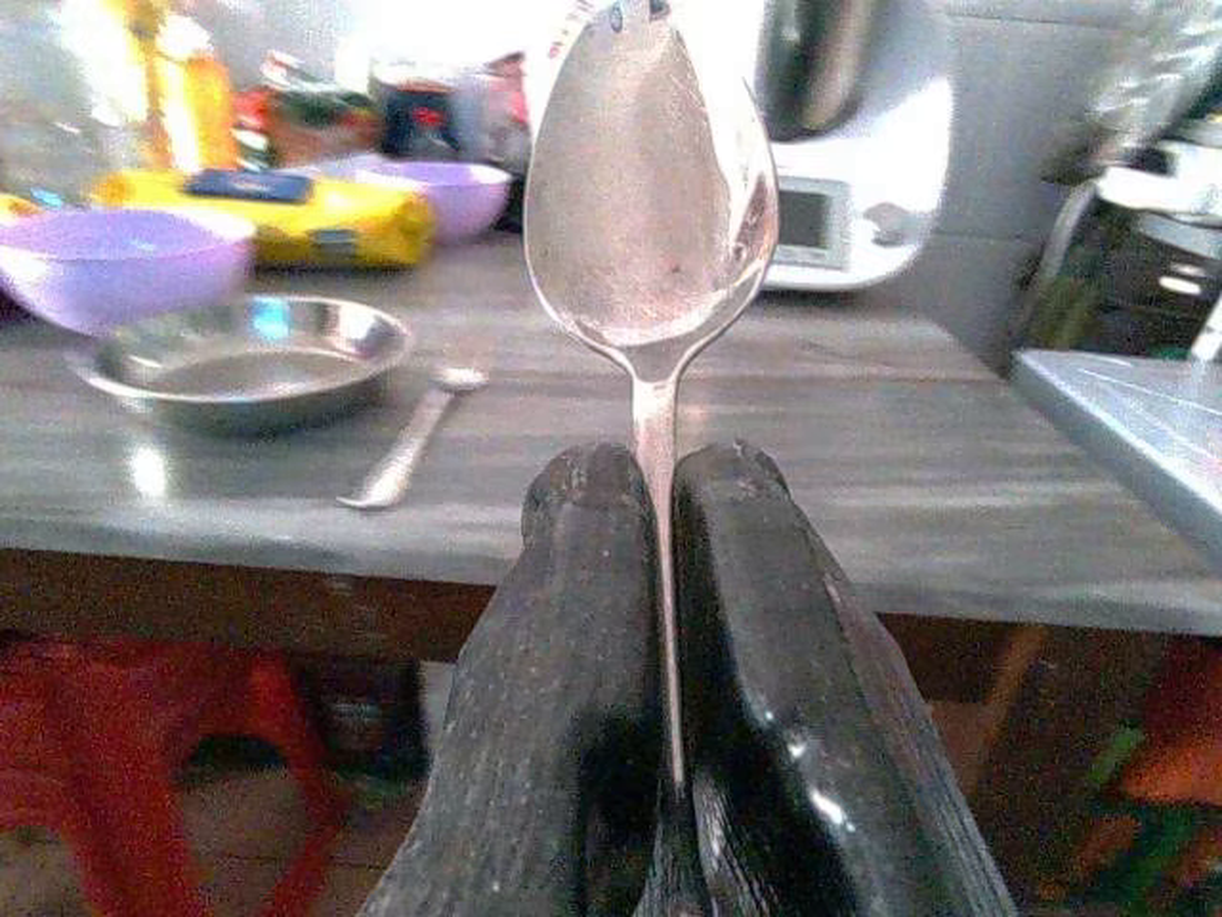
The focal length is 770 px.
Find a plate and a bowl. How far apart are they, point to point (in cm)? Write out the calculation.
Plate: at (256, 363), depth ≈ 43.6 cm
Bowl: at (90, 272), depth ≈ 42.0 cm
Offset in the image plane ≈ 9.7 cm
Depth offset = 43.6 − 42.0 = 1.6 cm
Distance = √(offset in the image plane² + depth offset²) = √(9.7² + 1.6²) = 9.8 cm
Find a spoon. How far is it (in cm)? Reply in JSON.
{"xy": [388, 478], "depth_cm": 34.4}
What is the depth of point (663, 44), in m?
0.128
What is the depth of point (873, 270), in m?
0.621
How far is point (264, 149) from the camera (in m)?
0.765
